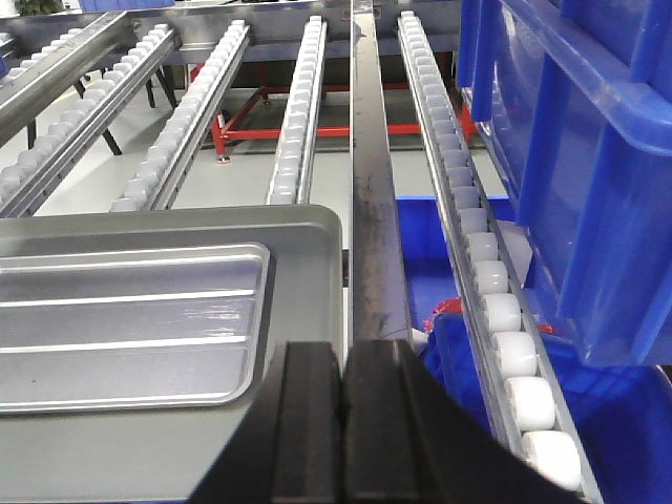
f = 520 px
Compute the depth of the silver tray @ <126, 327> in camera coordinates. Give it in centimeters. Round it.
36 centimeters from the camera.
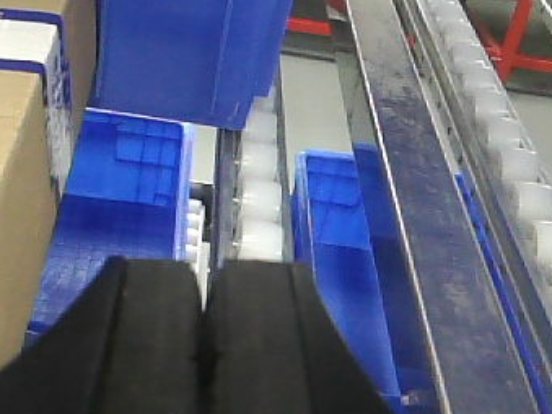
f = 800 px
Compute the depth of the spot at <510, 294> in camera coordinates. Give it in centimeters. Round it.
45 centimeters from the camera.
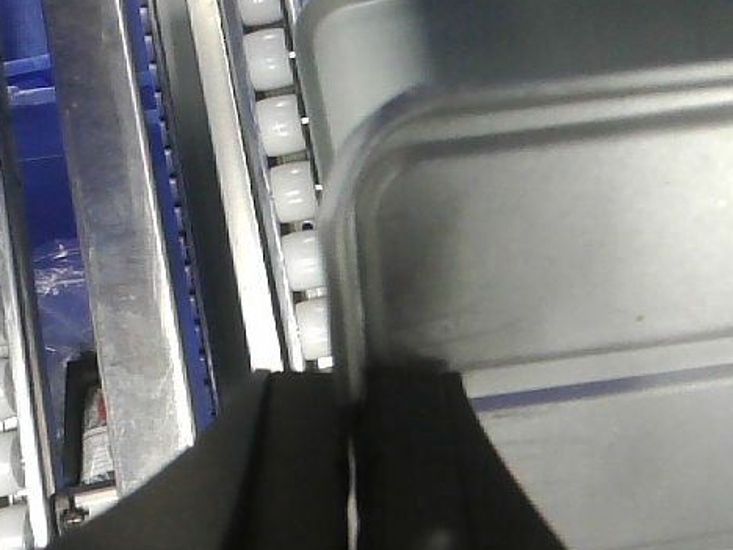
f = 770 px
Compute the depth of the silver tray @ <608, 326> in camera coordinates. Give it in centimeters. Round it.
13 centimeters from the camera.
